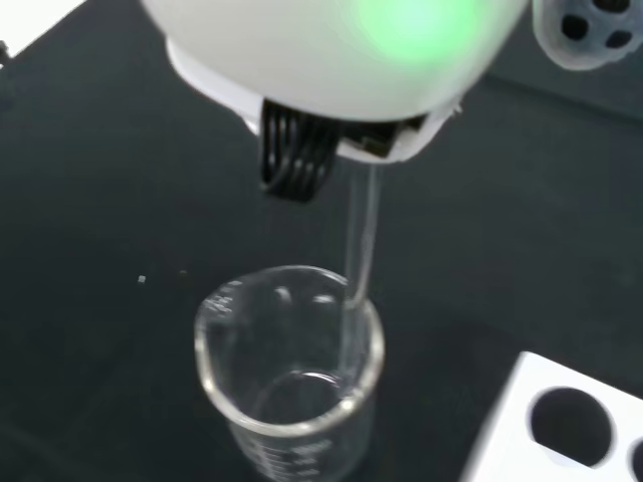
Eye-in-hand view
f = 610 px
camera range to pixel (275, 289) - 25.2 cm
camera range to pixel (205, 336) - 23.1 cm
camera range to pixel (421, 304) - 34.3 cm
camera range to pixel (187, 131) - 43.0 cm
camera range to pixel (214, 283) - 35.8 cm
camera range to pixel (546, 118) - 42.0 cm
